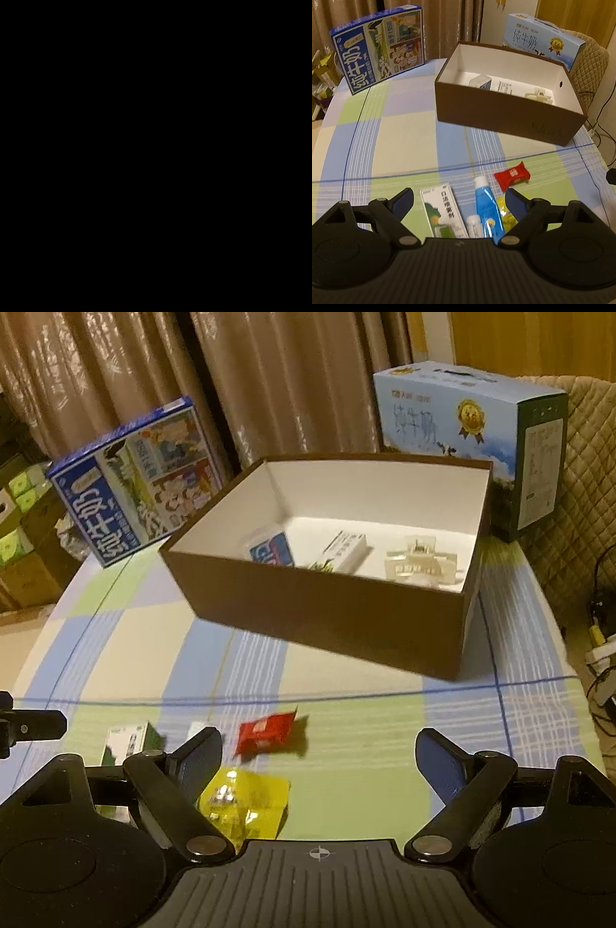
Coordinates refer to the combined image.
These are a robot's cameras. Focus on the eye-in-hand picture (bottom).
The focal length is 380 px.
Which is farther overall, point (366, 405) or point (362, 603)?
point (366, 405)

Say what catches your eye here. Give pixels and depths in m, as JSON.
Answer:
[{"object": "yellow packet", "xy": [248, 799], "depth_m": 0.305}]

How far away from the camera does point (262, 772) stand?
13.37 inches

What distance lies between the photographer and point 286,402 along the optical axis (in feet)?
4.484

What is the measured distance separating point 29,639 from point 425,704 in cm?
135.9

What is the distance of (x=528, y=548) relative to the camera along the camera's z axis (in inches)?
24.63

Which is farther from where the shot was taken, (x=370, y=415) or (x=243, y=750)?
(x=370, y=415)

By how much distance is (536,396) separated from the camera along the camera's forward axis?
1.110 feet

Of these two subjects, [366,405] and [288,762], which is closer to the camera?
[288,762]

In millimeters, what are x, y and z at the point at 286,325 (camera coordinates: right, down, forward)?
(-88, -1100, 1127)

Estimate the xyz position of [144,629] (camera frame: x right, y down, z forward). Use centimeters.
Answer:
(-23.8, 1.2, 52.6)

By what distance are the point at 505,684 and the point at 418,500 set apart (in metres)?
0.281

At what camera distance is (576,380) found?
1.425 ft

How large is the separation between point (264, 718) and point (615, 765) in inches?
24.76

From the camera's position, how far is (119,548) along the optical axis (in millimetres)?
669

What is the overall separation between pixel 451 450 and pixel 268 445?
4.068ft

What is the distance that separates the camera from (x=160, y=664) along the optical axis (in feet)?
1.538

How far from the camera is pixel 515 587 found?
1.377 ft
